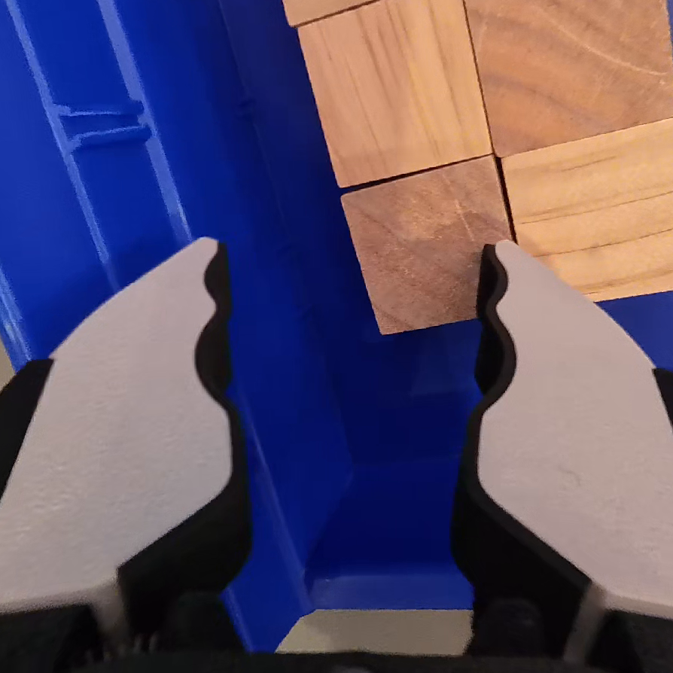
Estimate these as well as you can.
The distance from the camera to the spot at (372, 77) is 13.4 cm.
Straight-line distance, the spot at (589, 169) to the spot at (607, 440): 7.3 cm.
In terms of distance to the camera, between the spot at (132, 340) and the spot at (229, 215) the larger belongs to the spot at (229, 215).
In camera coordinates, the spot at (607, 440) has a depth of 8.0 cm.
